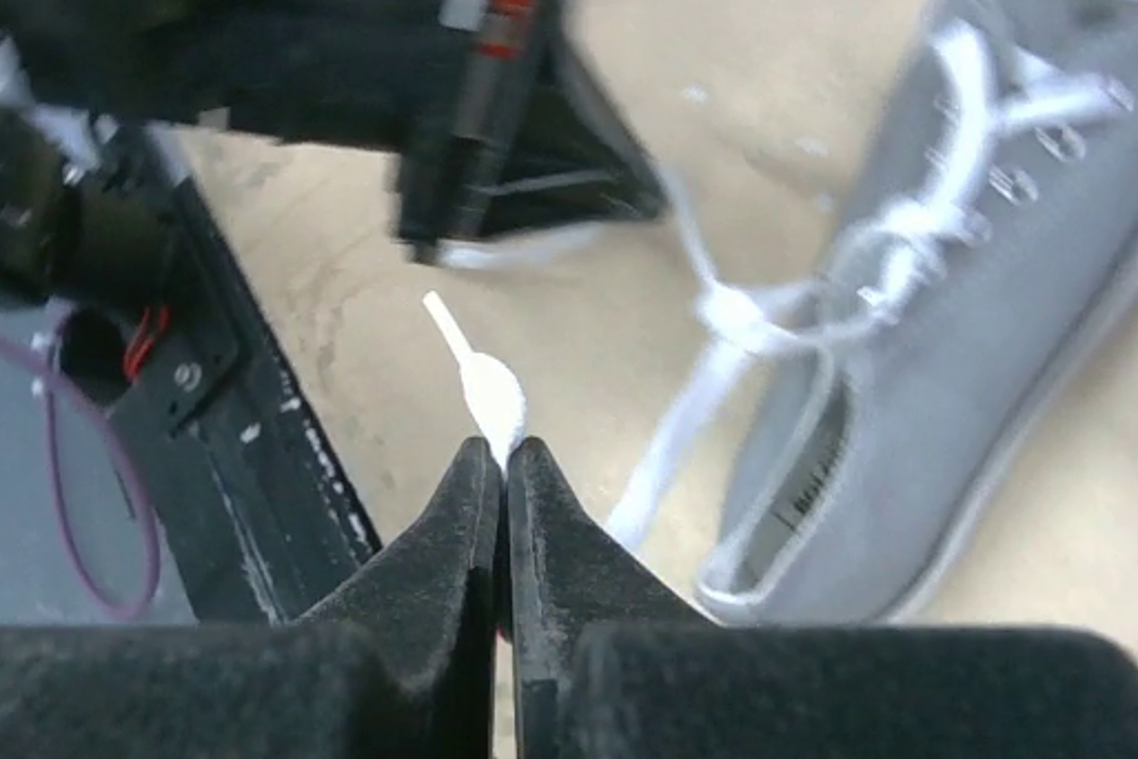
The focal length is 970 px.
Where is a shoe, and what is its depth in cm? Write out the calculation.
Position in the image: (1074, 96)
Opposite edges: (863, 172), (1118, 321)
Size in the image = sqrt((1118 - 863)**2 + (321 - 172)**2) = 295 px
Real size ~ 8.1 cm
Depth = focal length * real size / size in the image = 970 * 8.1 / 295 = 26.6 cm
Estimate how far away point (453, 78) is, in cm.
25.4
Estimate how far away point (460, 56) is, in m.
0.249
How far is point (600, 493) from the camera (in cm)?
36.7
